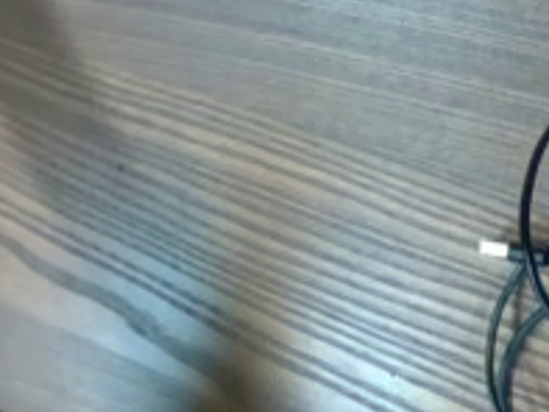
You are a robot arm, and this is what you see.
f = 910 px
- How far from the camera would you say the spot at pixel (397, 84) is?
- Close to 14.9 inches.
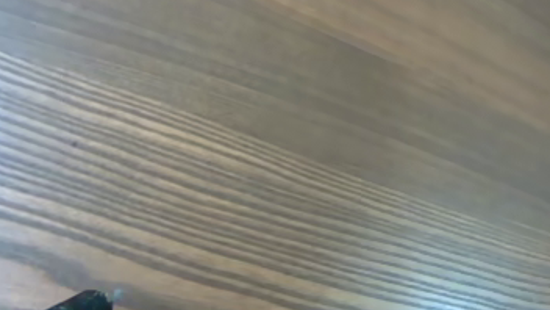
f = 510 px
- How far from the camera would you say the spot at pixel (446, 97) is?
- Close to 19.5 inches.
